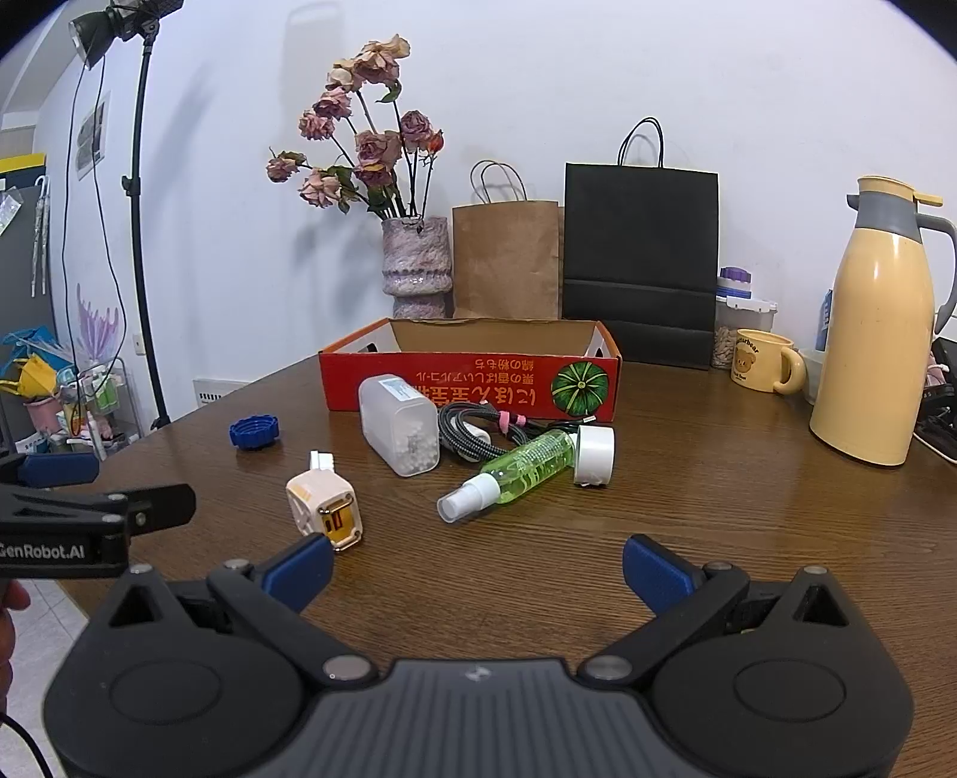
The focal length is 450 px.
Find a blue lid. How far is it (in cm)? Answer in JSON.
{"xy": [255, 432], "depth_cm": 42.4}
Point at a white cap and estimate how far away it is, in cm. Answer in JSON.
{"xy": [596, 454], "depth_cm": 32.5}
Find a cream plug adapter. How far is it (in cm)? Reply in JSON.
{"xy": [326, 505], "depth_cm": 26.2}
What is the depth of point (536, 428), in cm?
43.2
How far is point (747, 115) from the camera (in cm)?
55.6
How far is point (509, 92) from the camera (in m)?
0.686
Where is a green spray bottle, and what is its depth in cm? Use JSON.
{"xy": [514, 470], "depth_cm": 32.2}
